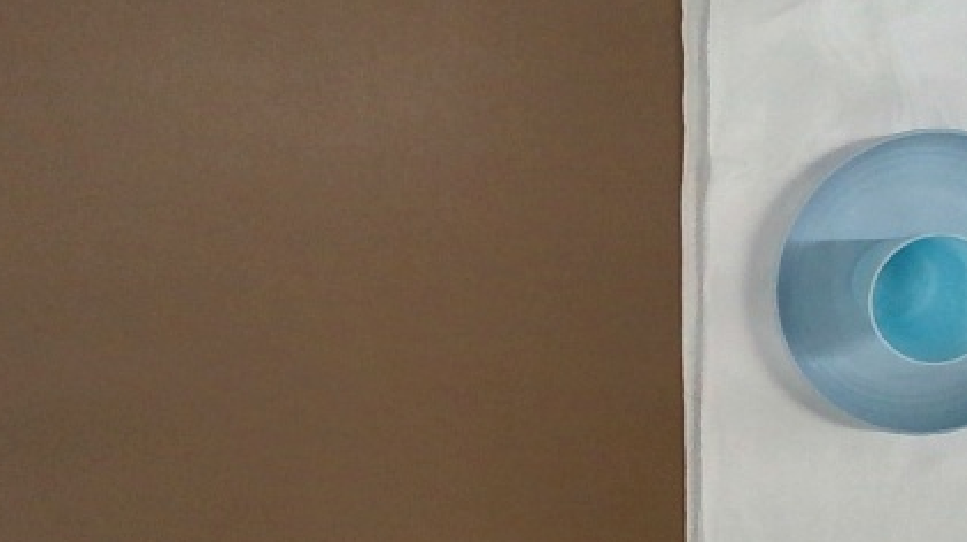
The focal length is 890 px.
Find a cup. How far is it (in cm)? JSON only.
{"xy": [940, 295], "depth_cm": 58.5}
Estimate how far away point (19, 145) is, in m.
0.60
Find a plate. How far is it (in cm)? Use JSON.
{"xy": [837, 343], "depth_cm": 59.4}
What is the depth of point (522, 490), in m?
0.63
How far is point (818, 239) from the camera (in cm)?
58.5
